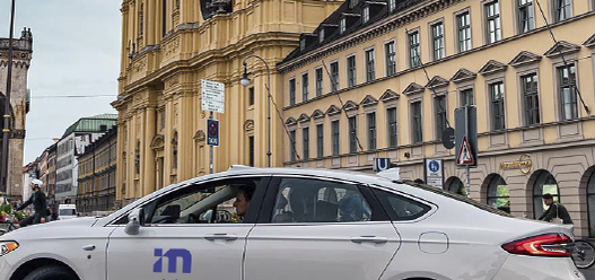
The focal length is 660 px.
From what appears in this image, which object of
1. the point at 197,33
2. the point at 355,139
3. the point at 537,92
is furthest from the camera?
the point at 197,33

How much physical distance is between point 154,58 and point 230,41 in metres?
13.7

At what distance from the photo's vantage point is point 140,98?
211ft

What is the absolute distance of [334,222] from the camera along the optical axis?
4.80 meters

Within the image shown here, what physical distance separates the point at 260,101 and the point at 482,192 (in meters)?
21.1

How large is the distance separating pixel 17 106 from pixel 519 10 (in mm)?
42966

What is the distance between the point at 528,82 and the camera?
27.7m

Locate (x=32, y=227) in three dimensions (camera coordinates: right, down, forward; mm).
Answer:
(-2229, 732, 5369)

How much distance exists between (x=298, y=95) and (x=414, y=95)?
40.8 ft

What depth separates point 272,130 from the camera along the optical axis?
1813 inches

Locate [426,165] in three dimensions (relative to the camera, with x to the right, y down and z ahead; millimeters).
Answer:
(3652, 746, 19335)

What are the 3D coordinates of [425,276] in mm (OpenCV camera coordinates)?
(847, 911, 4461)

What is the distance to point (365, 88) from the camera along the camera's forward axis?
36972 millimetres

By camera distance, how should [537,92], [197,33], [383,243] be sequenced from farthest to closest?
1. [197,33]
2. [537,92]
3. [383,243]

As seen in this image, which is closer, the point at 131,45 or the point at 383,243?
the point at 383,243

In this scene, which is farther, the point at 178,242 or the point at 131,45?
the point at 131,45

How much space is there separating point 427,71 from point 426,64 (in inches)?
13.9

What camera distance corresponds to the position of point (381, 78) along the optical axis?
35.7 m

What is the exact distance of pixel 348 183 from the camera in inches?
199

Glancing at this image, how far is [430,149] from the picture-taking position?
31836 mm

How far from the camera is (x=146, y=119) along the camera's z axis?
206ft

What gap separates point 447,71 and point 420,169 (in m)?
4.72

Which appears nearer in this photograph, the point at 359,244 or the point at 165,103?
the point at 359,244
